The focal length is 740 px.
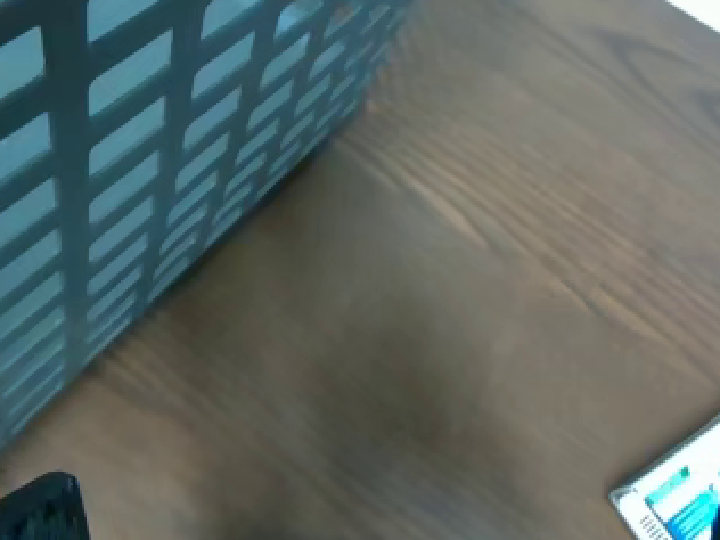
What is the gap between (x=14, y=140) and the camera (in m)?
0.157

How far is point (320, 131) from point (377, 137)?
0.235ft

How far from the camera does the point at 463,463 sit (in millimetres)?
364

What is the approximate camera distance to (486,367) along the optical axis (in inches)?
15.54

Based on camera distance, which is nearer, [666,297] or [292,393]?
[292,393]

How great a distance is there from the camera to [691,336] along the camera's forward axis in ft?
1.444

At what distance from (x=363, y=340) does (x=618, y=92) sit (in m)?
0.298

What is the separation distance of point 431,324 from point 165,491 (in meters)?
0.158

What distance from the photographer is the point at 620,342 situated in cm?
42.4

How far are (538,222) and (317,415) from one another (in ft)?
0.627

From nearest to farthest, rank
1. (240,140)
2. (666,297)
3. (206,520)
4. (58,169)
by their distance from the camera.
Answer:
(58,169)
(240,140)
(206,520)
(666,297)

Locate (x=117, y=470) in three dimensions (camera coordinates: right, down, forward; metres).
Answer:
(-0.104, 0.086, 0.324)

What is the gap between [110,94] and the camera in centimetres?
17.2

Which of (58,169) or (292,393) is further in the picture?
(292,393)

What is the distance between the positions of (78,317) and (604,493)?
26.7 centimetres

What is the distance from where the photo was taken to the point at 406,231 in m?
0.426

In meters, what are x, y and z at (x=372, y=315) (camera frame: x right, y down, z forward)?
(0.007, 0.024, 0.394)

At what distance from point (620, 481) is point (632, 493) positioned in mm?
25

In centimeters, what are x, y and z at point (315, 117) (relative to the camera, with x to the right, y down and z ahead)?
(-2.1, -7.4, 35.9)

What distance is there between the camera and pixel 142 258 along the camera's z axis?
281 millimetres

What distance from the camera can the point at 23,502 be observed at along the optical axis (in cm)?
8.6

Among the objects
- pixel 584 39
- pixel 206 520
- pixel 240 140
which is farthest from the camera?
pixel 584 39

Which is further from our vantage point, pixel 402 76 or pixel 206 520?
pixel 402 76
